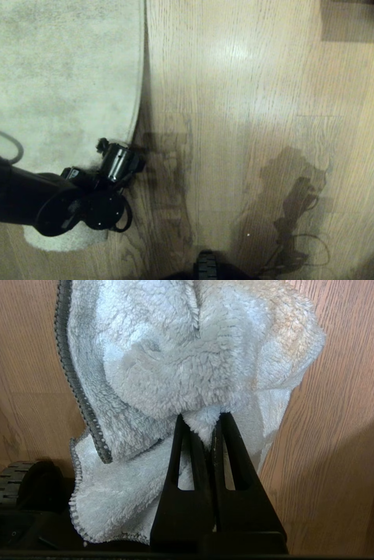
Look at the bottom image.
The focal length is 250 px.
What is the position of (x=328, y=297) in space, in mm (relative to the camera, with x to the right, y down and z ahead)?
(223, -194, 396)

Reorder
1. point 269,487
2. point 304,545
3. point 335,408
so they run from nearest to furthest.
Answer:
point 335,408 → point 269,487 → point 304,545

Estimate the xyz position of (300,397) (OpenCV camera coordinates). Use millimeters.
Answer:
(207, -42, 463)

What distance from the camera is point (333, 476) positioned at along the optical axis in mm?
540

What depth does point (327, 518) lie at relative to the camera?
59.2cm

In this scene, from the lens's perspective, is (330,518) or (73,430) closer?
(73,430)

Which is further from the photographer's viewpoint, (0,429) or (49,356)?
(0,429)

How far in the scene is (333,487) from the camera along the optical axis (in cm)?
55.3

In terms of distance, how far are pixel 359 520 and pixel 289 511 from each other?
178 millimetres

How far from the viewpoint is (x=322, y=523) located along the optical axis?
598mm

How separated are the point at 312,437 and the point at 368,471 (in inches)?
6.58

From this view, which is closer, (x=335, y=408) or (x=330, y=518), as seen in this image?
(x=335, y=408)

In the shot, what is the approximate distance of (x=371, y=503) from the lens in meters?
0.58

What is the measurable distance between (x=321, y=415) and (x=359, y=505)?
26.6 centimetres

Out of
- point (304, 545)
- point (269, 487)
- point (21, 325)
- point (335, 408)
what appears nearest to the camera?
point (21, 325)

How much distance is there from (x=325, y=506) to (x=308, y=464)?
13.7 centimetres

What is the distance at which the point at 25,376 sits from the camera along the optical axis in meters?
0.45

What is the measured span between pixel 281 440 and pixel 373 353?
22.0cm

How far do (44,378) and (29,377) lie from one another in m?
0.03

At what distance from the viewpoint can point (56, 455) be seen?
0.52 metres

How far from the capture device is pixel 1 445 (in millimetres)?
510

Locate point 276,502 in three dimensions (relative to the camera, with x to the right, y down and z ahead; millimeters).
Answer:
(201, 185, 567)

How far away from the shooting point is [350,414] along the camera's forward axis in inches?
18.94
